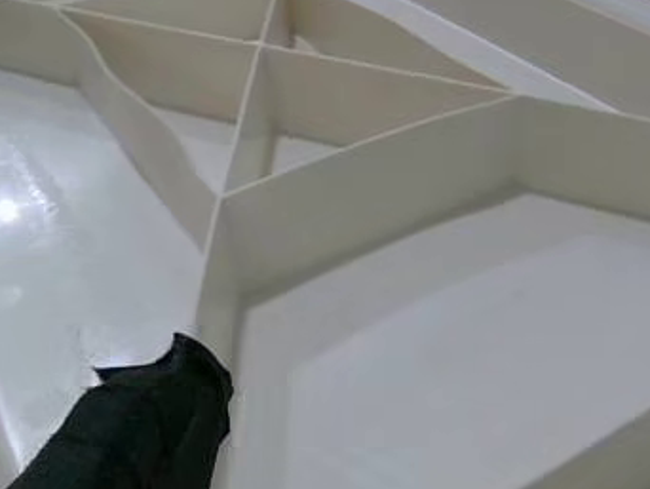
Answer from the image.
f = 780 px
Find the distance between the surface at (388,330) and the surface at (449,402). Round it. 1 inch.
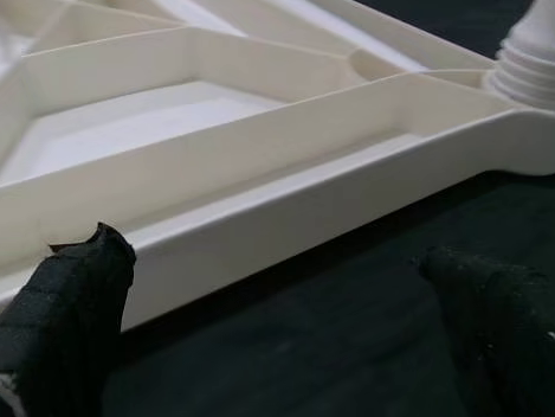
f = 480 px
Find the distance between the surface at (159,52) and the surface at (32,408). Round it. 10 inches.
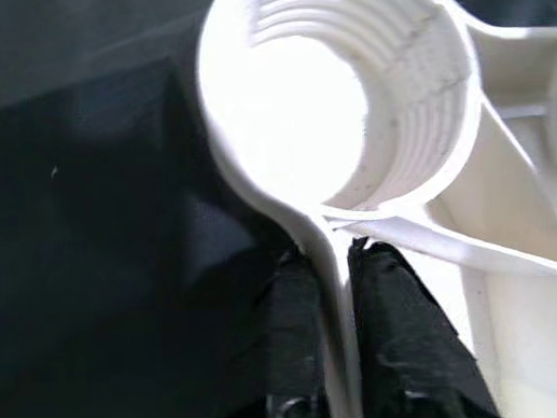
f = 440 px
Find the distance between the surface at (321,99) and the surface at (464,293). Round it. 4 inches.
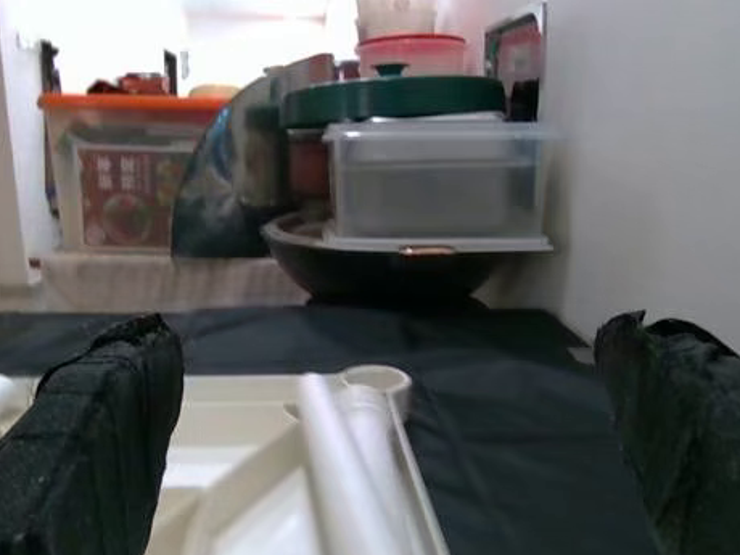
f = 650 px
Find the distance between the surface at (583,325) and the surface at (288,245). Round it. 15 inches.
